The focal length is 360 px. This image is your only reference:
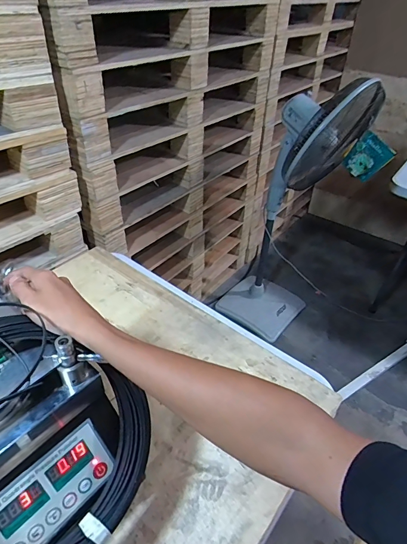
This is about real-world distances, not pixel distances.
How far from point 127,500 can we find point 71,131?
2.905 feet

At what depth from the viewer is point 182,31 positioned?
1093 millimetres

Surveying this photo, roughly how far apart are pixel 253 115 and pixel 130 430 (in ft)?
4.784

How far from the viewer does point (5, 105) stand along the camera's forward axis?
2.672ft

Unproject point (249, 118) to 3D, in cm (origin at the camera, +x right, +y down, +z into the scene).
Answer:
(20.2, -68.0, 158.9)

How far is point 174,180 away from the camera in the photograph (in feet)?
4.588

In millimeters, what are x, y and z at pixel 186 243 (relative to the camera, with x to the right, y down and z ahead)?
(-76, -130, 1609)

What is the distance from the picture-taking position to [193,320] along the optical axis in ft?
2.744

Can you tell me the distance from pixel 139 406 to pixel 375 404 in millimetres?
1422

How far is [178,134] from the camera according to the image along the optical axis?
1.281m

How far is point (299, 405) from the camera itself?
323 mm

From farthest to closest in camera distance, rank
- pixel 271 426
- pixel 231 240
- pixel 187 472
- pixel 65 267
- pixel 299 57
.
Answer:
pixel 231 240
pixel 299 57
pixel 65 267
pixel 187 472
pixel 271 426

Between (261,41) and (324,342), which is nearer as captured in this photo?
(261,41)

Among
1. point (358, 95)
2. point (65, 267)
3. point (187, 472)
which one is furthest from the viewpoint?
point (358, 95)

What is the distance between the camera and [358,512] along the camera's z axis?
0.257m

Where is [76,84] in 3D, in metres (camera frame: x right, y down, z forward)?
(-0.317, -0.465, 0.893)

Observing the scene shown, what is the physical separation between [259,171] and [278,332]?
827 mm

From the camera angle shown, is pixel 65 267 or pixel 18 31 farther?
pixel 65 267

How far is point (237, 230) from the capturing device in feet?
6.578

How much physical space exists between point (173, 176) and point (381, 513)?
128.6 cm

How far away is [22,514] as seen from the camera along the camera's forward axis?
0.405 meters

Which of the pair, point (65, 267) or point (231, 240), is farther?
point (231, 240)

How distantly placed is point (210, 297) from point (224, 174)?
72.7 centimetres
